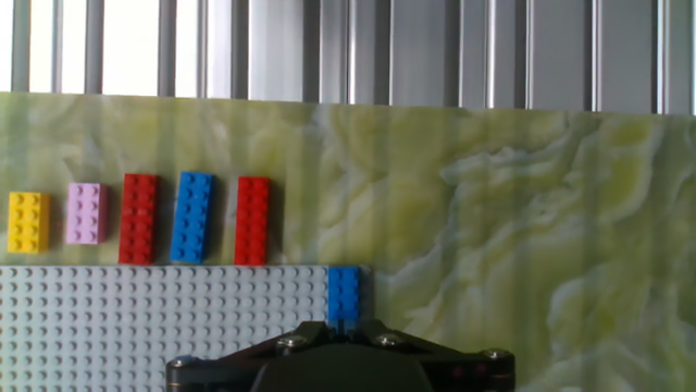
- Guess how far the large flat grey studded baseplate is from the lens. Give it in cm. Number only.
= 26.8
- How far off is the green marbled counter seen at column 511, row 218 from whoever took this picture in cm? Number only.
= 27.7
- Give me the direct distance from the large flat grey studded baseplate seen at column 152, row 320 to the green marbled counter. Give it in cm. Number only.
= 20.6
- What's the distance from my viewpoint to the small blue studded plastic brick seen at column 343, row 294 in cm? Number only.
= 26.4
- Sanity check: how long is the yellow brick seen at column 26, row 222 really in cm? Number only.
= 3.2
